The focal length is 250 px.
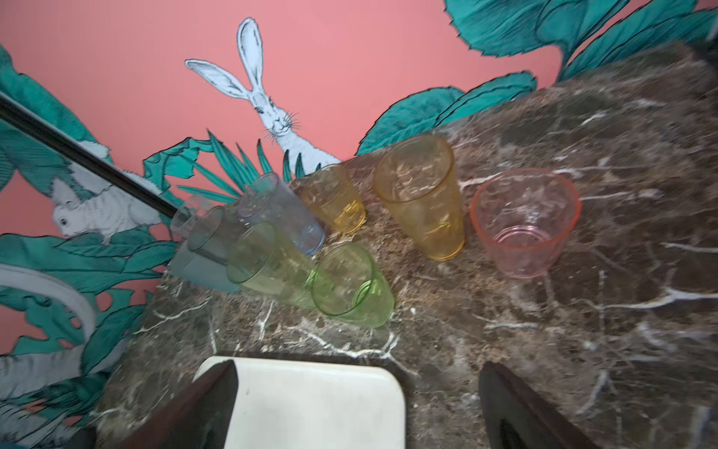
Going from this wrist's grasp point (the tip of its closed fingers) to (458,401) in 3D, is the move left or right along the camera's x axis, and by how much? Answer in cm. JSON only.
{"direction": "right", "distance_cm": 10.5}

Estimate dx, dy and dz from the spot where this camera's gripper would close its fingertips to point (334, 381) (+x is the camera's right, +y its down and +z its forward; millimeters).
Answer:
(-27, 131, 231)

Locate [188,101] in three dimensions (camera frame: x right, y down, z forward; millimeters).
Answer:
(-333, -241, 501)

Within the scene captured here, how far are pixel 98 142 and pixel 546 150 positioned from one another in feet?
3.089

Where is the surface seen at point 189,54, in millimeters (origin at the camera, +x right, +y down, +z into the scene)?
(-283, -282, 431)

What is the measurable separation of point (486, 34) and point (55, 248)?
96.7 centimetres

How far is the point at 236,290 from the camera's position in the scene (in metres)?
0.523

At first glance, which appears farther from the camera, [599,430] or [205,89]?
[205,89]

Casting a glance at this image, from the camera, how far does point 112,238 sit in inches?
26.68

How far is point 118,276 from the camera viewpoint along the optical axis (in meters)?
0.677

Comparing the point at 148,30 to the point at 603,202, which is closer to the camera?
the point at 603,202

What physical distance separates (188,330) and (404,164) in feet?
1.794

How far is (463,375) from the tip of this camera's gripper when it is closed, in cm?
22.5

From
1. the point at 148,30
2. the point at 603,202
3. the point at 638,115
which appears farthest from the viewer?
the point at 148,30

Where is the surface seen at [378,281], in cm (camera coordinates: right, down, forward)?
(2.6, 5.3, 28.1)

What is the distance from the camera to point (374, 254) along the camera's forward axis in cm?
40.2

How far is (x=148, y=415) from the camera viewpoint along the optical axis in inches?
18.23

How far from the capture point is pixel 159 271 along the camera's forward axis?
765 mm

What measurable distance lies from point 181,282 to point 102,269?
21.3 centimetres

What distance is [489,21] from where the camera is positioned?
357 millimetres

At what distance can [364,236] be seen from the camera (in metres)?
0.432

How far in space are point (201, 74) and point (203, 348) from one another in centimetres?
47.5

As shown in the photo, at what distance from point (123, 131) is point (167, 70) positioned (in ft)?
0.790

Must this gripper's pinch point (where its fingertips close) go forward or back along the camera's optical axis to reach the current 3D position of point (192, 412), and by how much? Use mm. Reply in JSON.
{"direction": "back", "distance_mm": 25}

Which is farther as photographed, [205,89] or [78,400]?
[78,400]

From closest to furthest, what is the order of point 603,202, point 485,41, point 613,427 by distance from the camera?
1. point 613,427
2. point 603,202
3. point 485,41

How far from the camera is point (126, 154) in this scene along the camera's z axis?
64.2 cm
